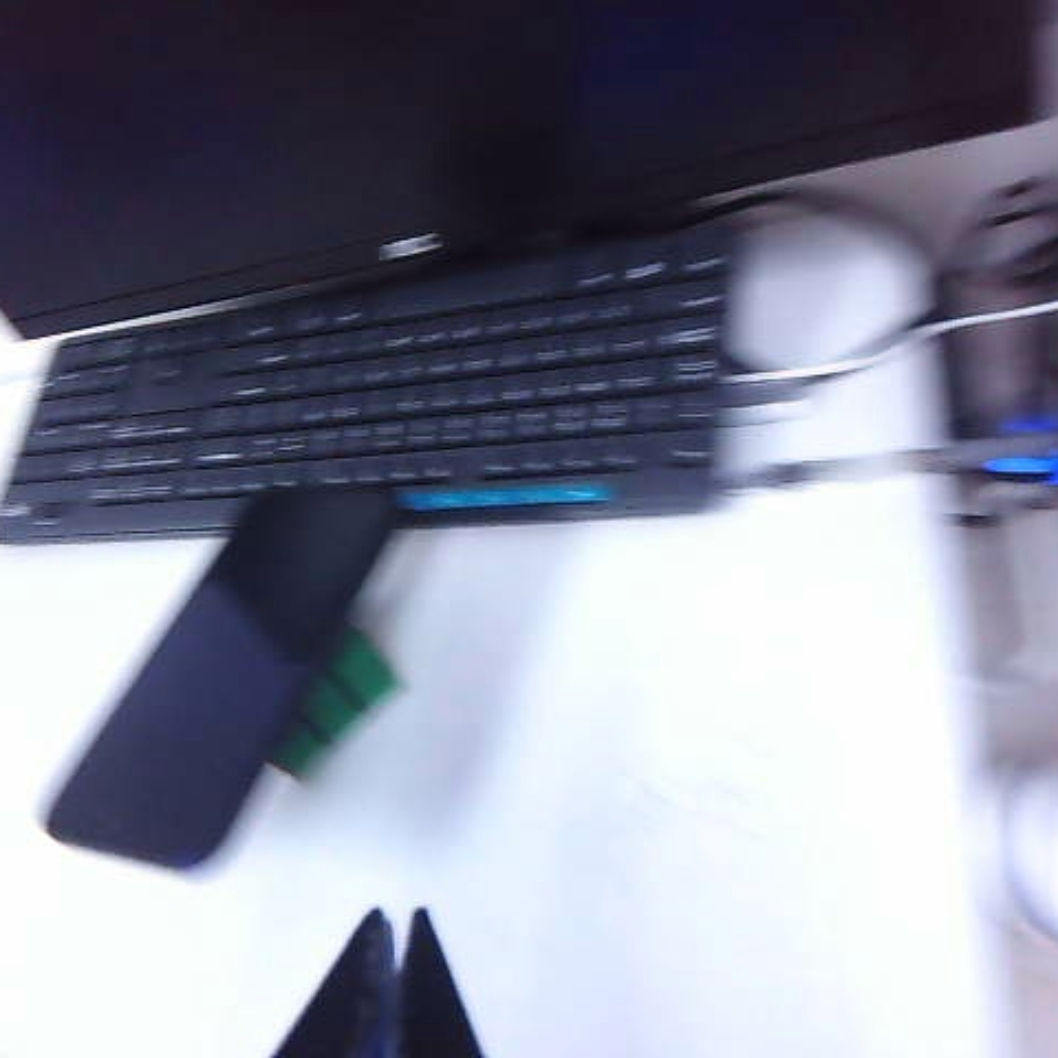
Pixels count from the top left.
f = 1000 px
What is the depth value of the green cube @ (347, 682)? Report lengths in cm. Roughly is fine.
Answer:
around 40 centimeters
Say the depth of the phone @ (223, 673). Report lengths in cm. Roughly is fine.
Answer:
around 37 centimeters
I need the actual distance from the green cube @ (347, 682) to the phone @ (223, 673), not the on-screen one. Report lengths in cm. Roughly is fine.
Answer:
around 5 centimeters
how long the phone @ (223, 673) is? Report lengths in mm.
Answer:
around 163 millimeters
